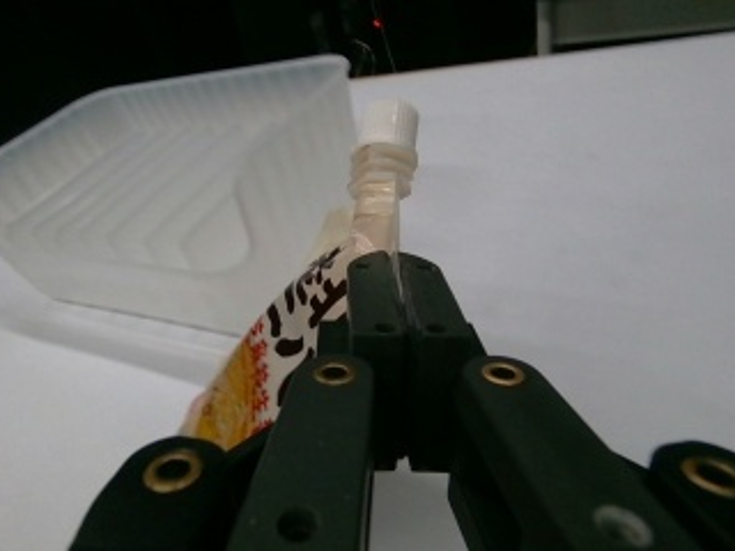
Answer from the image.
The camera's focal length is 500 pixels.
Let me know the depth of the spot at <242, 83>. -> 0.309 m.
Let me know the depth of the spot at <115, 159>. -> 0.336 m.
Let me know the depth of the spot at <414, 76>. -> 0.484 m.
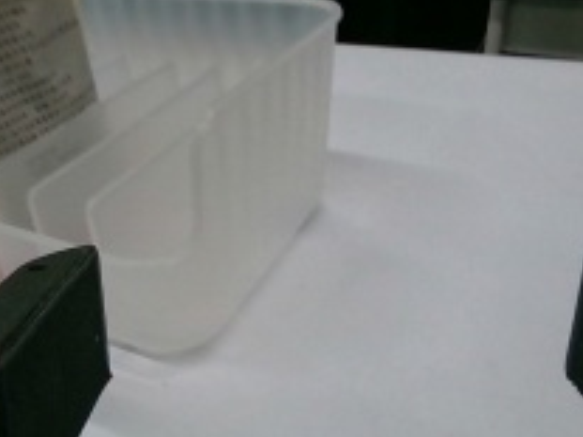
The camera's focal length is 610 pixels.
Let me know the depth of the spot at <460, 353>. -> 0.216 m.
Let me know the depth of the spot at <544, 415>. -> 0.192 m.
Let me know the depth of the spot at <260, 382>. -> 0.211 m.
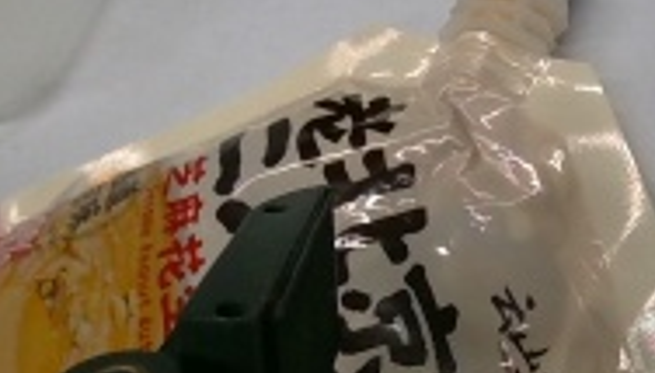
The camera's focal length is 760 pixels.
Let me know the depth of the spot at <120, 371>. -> 0.073 m.
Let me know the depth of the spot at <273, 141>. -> 0.138 m.
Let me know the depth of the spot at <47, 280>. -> 0.143 m.
